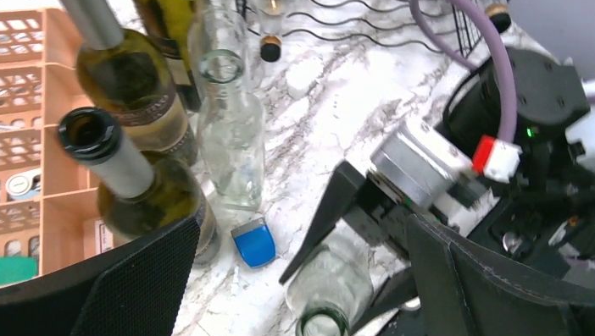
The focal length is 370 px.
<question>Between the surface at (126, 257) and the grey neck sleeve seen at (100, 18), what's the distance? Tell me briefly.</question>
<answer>The distance is about 0.228 metres.</answer>
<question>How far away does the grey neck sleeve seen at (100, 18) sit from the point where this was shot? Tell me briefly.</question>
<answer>About 0.264 metres from the camera.</answer>
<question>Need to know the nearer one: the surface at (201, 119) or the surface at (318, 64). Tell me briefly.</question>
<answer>I'd say the surface at (201, 119).</answer>
